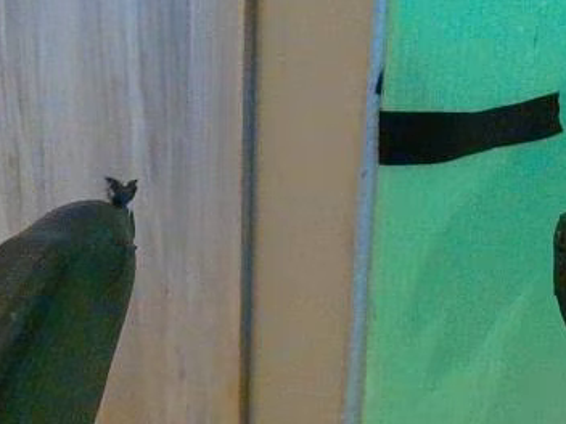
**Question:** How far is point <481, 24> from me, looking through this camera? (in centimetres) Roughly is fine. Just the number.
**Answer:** 21

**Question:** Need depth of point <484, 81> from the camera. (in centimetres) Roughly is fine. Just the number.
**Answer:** 21

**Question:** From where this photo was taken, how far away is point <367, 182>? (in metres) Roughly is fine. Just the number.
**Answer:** 0.22

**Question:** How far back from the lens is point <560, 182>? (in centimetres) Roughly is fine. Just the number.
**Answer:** 24

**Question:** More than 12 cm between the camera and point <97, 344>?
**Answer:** No

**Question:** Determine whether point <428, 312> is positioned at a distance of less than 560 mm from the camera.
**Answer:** Yes

